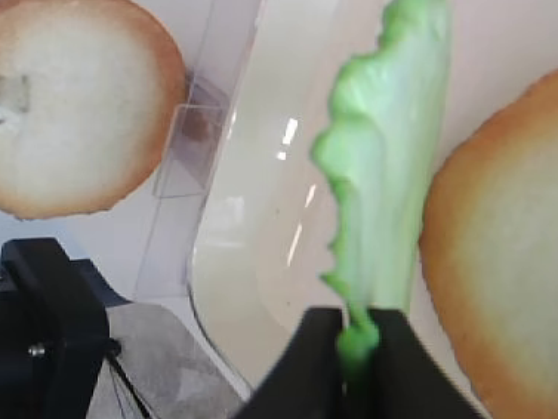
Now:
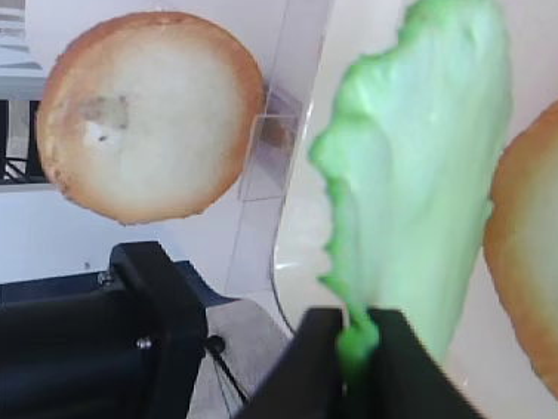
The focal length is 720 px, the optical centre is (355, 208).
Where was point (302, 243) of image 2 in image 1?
[220, 245]
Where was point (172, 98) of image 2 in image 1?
[82, 81]
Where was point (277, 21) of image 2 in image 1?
[202, 6]
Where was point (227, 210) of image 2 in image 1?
[137, 207]
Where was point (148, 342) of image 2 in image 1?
[41, 349]
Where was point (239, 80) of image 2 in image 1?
[158, 67]
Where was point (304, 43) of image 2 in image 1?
[232, 31]
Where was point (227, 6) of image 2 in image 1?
out of view
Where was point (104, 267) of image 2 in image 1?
out of view
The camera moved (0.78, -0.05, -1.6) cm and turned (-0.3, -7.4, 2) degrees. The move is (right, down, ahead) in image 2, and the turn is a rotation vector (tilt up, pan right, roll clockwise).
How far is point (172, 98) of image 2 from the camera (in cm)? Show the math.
Match in image 1: (82, 81)
Lens distortion: small
Without the rotation = (82, 81) rotated by (0.3, 7.4, -2) degrees = (180, 90)
Parallax in x = 180 - 172 = 8 px, too small to triangulate
Depth by eye ≈ 30.3 cm
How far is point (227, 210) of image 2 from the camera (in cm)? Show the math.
Match in image 1: (137, 207)
Lens distortion: small
Without the rotation = (137, 207) rotated by (0.3, 7.4, -2) degrees = (235, 209)
Parallax in x = 235 - 227 = 8 px, too small to triangulate
Depth by eye ≈ 38.3 cm
